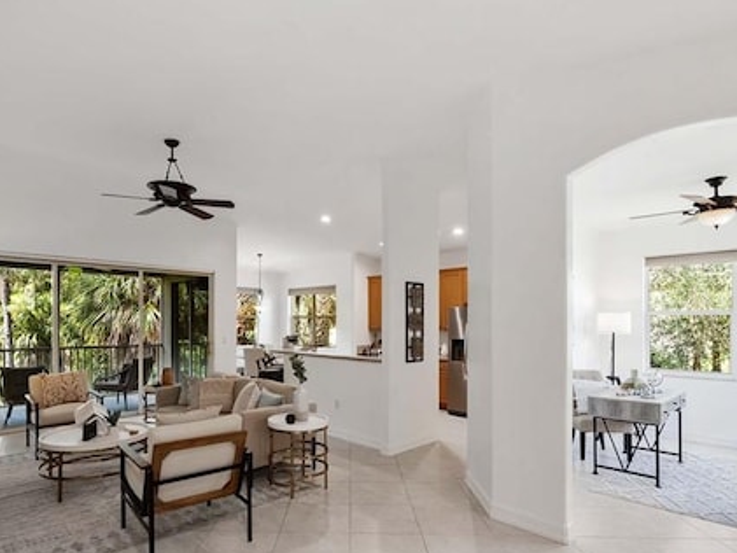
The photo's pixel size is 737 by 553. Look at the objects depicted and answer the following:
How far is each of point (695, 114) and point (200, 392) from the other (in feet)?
14.9

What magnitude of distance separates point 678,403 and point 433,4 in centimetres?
429

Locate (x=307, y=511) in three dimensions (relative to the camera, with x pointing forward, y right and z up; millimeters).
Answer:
(3186, -467, -1761)

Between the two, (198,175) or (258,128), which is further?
(198,175)

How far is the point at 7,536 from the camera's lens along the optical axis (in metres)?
2.62

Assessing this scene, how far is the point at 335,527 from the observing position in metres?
2.96

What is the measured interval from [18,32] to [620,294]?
7208mm

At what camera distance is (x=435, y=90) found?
3475 mm

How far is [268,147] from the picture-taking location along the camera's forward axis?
443 cm

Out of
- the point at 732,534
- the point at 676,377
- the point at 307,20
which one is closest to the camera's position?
the point at 307,20

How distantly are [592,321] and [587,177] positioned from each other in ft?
9.68

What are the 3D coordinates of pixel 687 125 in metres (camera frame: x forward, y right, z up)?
(2.85, 1.84, 0.87)

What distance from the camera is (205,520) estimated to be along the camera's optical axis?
2960 mm

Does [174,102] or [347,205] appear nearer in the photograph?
[174,102]

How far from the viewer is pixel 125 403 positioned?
19.8 feet

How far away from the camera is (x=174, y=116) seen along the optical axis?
3.72 metres

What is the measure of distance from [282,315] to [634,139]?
939 cm

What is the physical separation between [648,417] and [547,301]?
196 cm

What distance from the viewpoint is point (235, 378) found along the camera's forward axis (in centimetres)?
464

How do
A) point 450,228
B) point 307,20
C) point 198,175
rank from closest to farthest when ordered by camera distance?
point 307,20 → point 198,175 → point 450,228

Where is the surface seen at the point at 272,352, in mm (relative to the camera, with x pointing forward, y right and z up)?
(6658, -1497, -1178)

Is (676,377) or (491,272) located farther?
(676,377)

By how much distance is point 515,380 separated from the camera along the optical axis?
3.18 metres
